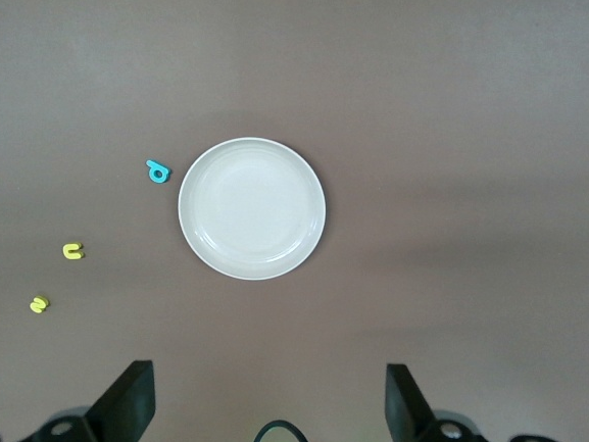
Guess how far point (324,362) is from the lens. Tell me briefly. Somewhere near 24.3 inches.
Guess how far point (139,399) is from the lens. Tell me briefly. Roughly 5.2 inches from the viewpoint.
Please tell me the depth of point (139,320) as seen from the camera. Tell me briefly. About 24.0 inches.
